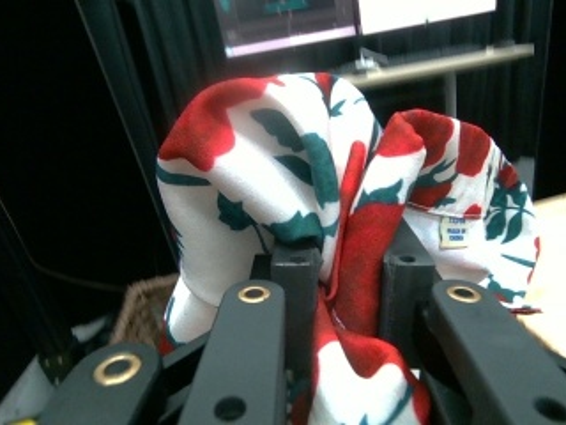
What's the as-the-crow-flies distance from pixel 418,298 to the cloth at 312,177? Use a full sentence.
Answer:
As the crow flies, pixel 418,298 to the cloth at 312,177 is 3.5 centimeters.
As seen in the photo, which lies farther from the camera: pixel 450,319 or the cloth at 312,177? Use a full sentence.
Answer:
Seen from the camera, of pixel 450,319 and the cloth at 312,177 the further one is the cloth at 312,177.
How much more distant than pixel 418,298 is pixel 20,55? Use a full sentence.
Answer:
How much farther pixel 20,55 is than pixel 418,298 from the camera: 93.0 centimeters.
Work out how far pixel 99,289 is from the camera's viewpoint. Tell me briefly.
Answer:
Along the camera's viewing axis, pixel 99,289 is 131.1 centimeters out.
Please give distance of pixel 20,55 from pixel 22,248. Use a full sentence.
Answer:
The direct distance between pixel 20,55 and pixel 22,248 works out to 52.9 centimeters.
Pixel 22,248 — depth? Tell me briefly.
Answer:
The z-distance from the camera to pixel 22,248 is 113.5 centimeters.
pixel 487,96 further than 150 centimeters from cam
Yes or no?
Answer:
yes
